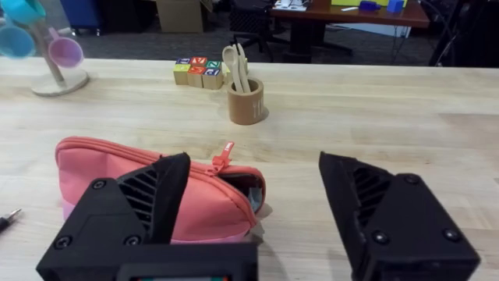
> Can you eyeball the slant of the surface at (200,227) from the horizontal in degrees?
Approximately 80°.
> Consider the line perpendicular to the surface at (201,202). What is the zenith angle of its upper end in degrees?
Approximately 48°.
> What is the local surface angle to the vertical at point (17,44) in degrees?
Approximately 9°.
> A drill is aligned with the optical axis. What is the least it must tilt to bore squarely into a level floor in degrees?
Approximately 49°.
